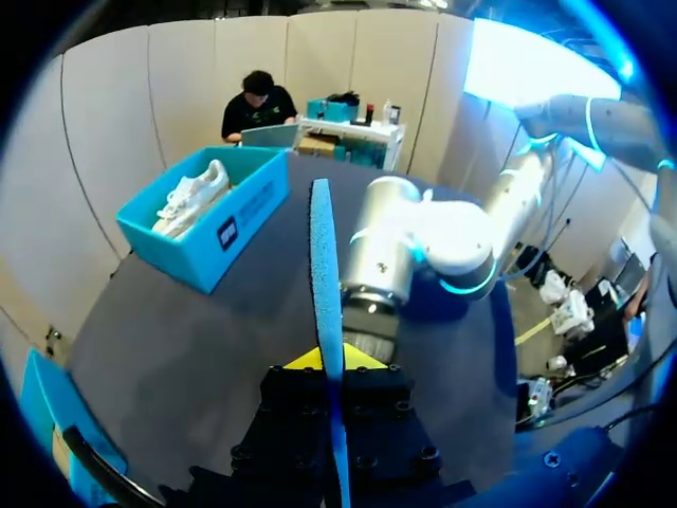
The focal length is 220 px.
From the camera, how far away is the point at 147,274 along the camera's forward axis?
0.389m

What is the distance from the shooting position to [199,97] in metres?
1.364

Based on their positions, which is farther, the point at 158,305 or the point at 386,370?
the point at 158,305

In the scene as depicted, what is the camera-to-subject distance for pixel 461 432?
0.787ft

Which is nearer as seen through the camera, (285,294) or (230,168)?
(285,294)

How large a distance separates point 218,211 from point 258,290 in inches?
6.50

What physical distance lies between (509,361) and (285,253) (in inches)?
21.15

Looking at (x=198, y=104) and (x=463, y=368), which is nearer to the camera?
(x=463, y=368)

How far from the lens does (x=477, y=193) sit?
1.652 meters

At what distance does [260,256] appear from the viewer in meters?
0.459

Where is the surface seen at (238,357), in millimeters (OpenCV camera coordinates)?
(-159, 159, 313)

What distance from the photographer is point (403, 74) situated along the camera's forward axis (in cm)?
135.0

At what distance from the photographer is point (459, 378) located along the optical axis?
0.309 meters

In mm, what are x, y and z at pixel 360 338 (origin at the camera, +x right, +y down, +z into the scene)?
(25, 84, 227)

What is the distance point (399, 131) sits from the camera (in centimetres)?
150.5

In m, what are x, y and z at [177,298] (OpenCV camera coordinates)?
(-0.324, 0.081, 0.365)

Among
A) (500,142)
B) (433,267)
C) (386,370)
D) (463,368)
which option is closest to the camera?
(386,370)

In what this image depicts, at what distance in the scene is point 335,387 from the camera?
0.285 feet

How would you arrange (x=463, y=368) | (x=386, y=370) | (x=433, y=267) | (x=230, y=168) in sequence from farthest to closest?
(x=230, y=168) > (x=463, y=368) > (x=433, y=267) > (x=386, y=370)

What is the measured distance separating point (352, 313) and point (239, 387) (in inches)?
8.49

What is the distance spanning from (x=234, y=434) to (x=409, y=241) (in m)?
0.379

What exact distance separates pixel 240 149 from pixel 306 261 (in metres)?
0.388

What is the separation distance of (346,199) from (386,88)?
1641 mm
